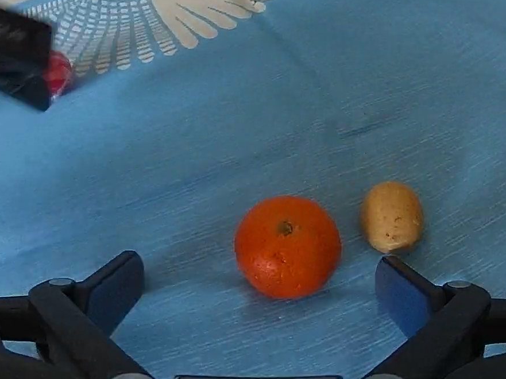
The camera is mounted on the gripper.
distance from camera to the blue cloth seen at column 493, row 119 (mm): 193
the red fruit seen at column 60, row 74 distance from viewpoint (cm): 23
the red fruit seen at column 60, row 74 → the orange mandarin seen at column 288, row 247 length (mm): 175
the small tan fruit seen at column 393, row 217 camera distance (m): 0.15
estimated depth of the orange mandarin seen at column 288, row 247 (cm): 14
